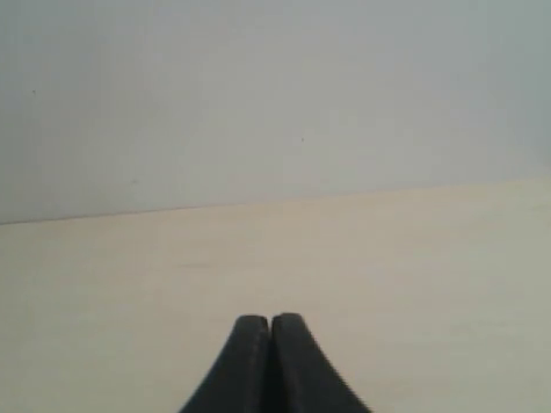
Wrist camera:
The spot at pixel (435, 98) closer than 300 millimetres to the lens? No.
Which is more close to camera, the spot at pixel (38, 12) or the spot at pixel (415, 317)? The spot at pixel (415, 317).
camera to the spot at pixel (156, 348) longer than camera to the spot at pixel (176, 41)? No.
Judge whether the spot at pixel (363, 396) lies more than 300 millimetres away from the camera. Yes.
